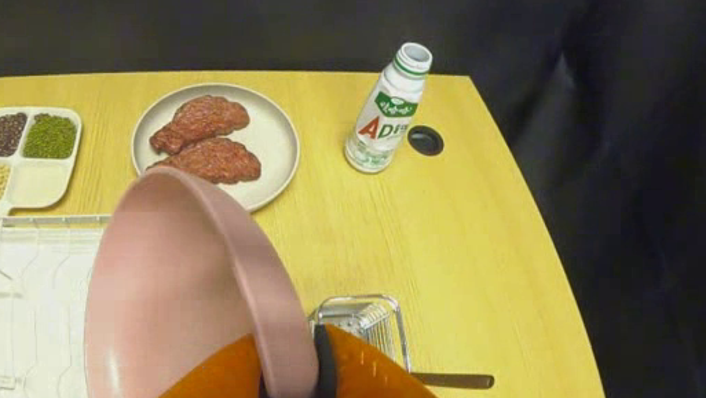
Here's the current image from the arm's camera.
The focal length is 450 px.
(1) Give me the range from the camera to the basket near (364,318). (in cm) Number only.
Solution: 43.2
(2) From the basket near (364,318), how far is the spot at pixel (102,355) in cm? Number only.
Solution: 26.2
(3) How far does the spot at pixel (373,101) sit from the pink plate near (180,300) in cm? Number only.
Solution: 33.5
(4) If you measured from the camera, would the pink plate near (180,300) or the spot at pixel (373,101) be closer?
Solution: pink plate near (180,300)
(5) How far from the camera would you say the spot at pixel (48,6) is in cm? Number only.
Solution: 45.2
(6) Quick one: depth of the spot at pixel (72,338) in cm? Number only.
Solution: 35.8
